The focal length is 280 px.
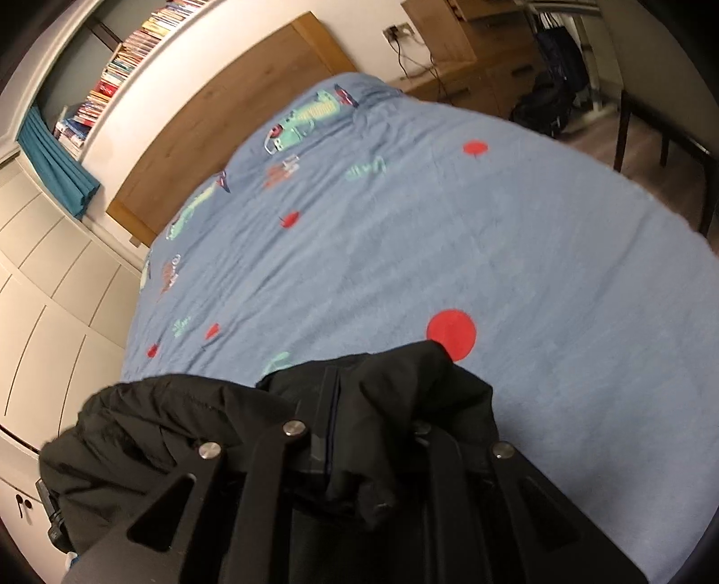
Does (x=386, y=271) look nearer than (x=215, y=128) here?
Yes

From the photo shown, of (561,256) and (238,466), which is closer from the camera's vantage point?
(238,466)

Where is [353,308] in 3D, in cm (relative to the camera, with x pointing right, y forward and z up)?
(-0.2, 30.5, -0.6)

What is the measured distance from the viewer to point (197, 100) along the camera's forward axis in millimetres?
934

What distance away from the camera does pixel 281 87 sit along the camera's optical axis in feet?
3.330

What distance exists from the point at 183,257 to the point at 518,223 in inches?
39.22

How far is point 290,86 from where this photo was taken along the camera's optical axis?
3.349ft

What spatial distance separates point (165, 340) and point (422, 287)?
2.154 ft

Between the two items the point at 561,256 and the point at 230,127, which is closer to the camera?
the point at 561,256

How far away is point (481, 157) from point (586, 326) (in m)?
0.289

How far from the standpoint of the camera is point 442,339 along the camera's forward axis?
23.1 cm

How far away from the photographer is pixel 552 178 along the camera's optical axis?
9.81 inches

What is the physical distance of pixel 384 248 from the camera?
329mm

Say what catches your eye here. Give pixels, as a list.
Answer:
- jacket (148,427)

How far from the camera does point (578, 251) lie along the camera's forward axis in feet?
0.631

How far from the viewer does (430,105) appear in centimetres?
57.4

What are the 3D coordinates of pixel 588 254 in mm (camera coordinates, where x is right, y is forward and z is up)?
(216, 185, 45)

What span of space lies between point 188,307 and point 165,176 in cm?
110.7
